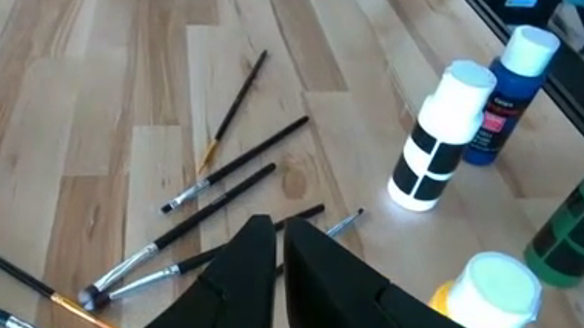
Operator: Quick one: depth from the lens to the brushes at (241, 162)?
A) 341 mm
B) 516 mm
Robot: A)
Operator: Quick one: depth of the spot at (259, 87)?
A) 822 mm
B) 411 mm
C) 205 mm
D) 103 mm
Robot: B)
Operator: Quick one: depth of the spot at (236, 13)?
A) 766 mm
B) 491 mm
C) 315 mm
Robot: B)
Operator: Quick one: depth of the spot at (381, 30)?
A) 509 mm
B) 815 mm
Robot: A)
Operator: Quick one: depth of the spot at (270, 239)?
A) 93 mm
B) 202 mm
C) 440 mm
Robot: A)
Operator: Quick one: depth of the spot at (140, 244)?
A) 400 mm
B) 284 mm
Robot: B)
